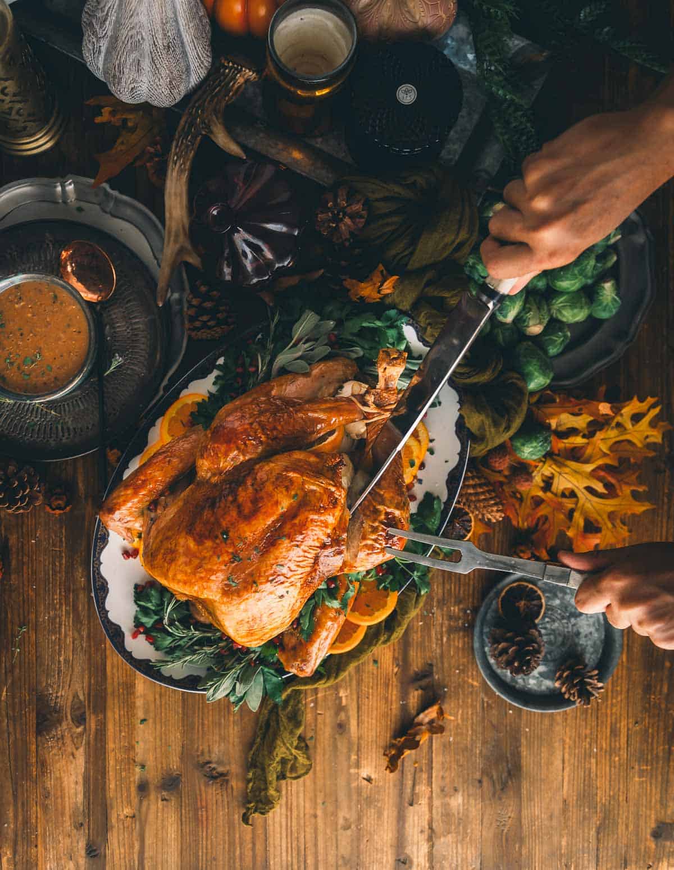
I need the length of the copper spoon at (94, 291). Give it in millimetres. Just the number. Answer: 243
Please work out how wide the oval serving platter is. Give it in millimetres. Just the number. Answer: 408
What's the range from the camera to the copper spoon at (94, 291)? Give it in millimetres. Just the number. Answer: 927
